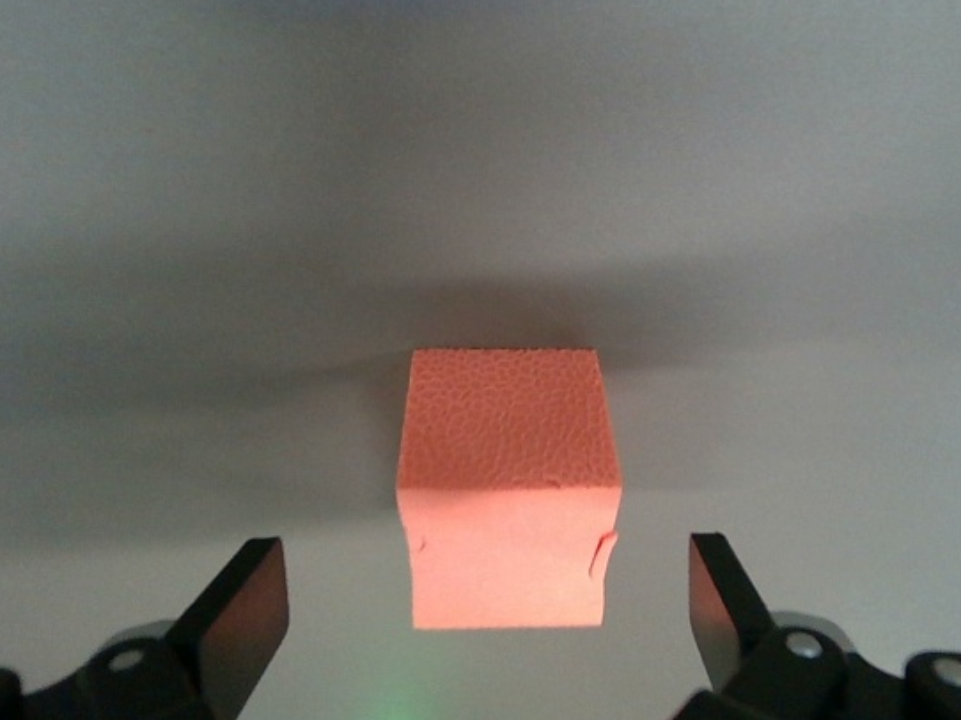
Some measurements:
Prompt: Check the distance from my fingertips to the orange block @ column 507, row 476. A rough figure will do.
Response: 1 inch

